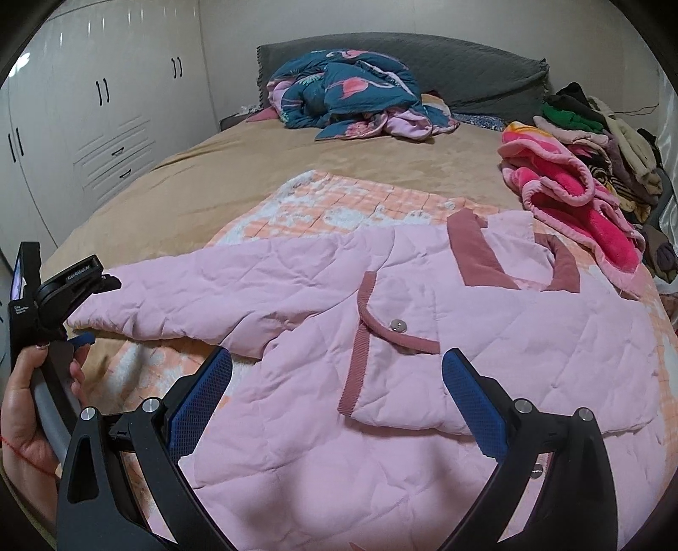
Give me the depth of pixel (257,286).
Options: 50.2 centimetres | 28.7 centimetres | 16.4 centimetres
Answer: 28.7 centimetres
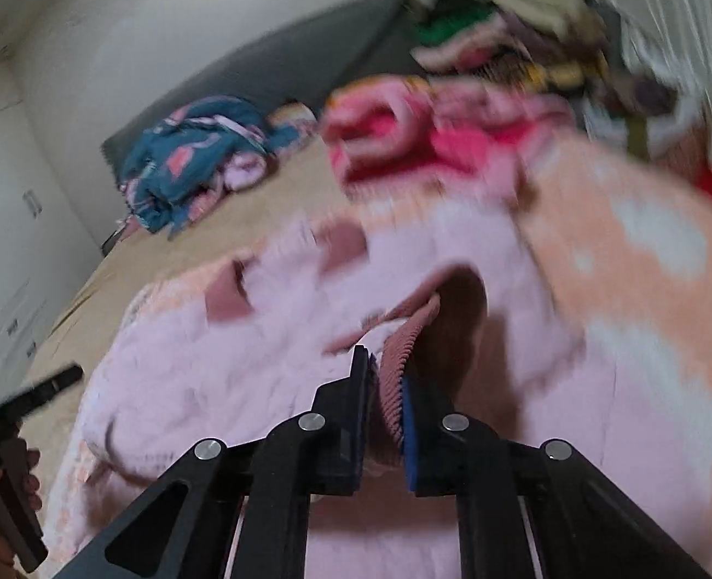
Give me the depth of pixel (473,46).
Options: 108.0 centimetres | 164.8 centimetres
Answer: 108.0 centimetres
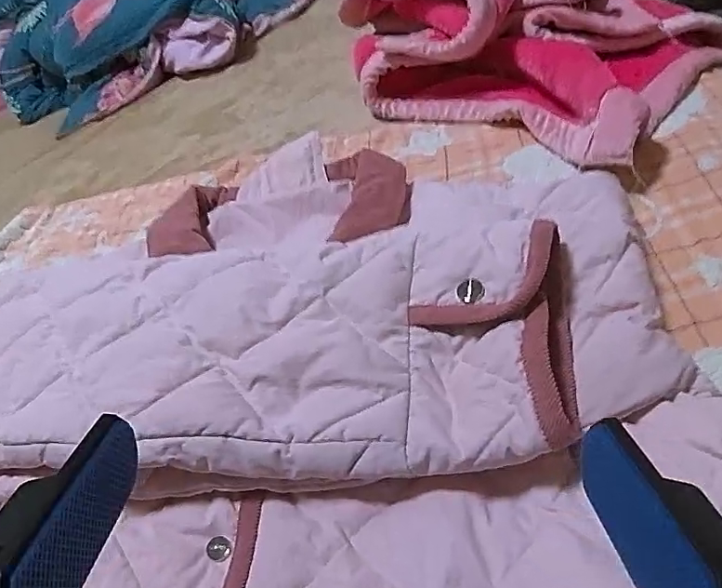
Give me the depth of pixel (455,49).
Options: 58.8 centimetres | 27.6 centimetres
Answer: 58.8 centimetres
